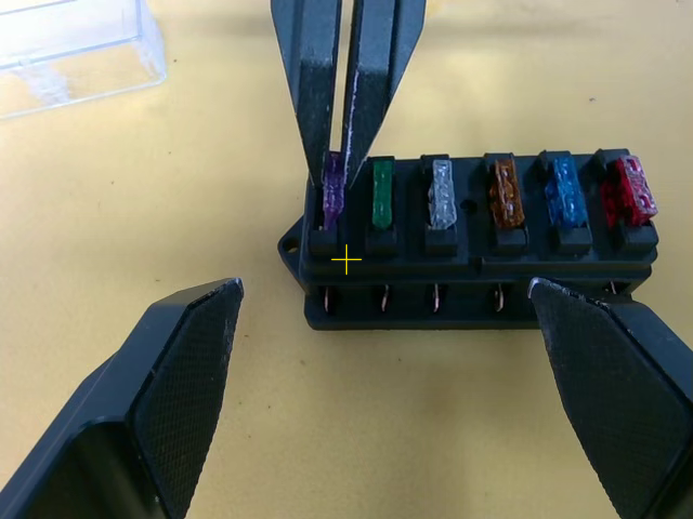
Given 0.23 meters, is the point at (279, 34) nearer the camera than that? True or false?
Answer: True
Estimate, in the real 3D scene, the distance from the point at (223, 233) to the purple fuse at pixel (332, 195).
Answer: 0.055 meters
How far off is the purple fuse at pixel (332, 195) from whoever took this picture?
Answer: 0.110 meters
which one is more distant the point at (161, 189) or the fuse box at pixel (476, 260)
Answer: The point at (161, 189)
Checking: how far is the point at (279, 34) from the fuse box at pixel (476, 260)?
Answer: 0.072 meters
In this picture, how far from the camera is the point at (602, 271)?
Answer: 0.109 meters
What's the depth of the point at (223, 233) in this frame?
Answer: 0.147 meters
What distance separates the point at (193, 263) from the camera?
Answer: 0.143 meters
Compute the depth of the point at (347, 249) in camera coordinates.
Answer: 0.113 meters
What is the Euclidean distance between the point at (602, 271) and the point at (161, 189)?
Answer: 0.148 meters
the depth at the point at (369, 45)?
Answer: 0.096 meters
